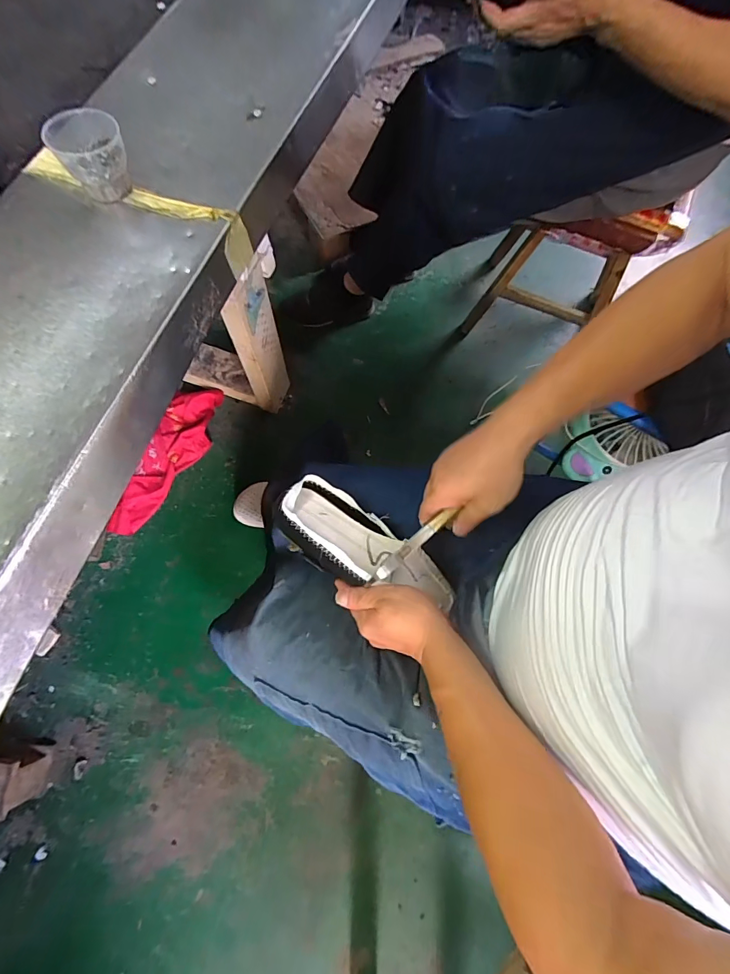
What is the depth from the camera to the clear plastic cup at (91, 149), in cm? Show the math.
Edge pixels: (57, 113), (128, 193)
Physical size parallel to the image plane ≈ 10.3 cm
Apparent size = √((128 - 57)² + (193 - 113)²) = 107 px
Focal length ≈ 410 px
Distance from the camera = focal length · physical size / apparent size = 410 · 10.3 / 107 = 39.5 cm
